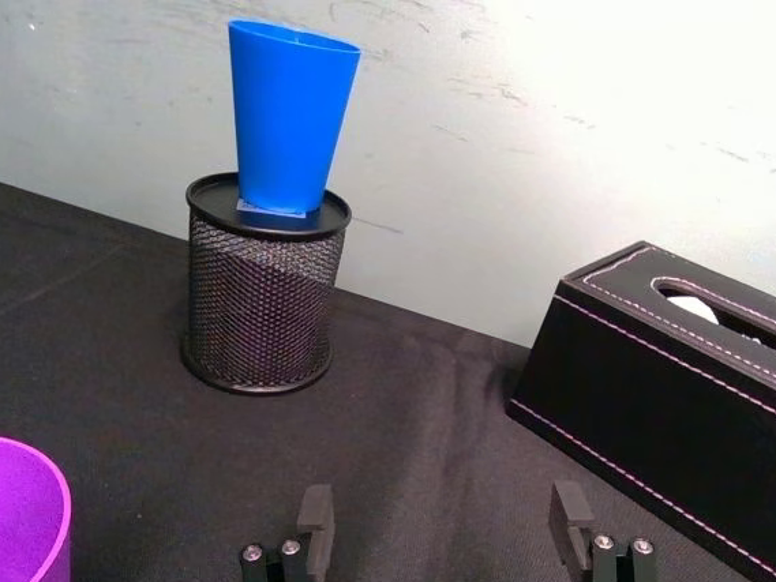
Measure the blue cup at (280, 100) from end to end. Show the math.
Actual span ≈ 9.4 cm
Opposite edges: (256, 207), (296, 31)
Span in the image = sqrt((296 - 256)^2 + (207 - 31)^2) = 180 px
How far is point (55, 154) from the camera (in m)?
0.753
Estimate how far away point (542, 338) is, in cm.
29.8
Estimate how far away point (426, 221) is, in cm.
64.9
